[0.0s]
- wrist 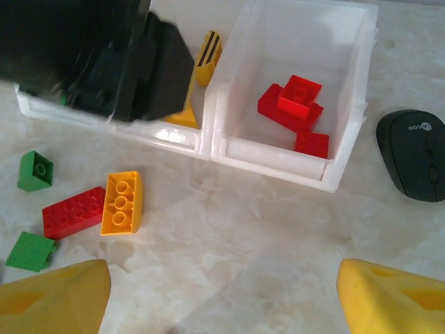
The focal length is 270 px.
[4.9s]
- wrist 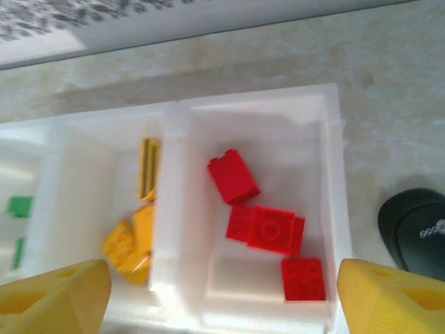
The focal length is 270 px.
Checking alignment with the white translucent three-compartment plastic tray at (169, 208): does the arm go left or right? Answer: left
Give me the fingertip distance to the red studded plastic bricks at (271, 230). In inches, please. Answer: 4.6
